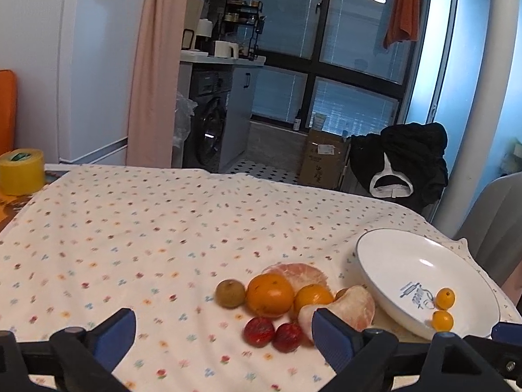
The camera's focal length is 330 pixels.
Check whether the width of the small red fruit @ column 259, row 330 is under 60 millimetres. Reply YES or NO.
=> YES
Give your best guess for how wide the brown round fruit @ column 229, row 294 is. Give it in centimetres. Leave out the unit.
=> 2.8
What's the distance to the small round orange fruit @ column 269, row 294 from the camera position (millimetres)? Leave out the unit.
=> 282
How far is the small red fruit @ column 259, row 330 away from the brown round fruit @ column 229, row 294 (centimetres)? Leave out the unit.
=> 4.6
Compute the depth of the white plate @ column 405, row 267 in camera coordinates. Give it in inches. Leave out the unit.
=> 15.4
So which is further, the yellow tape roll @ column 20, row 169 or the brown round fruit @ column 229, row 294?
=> yellow tape roll
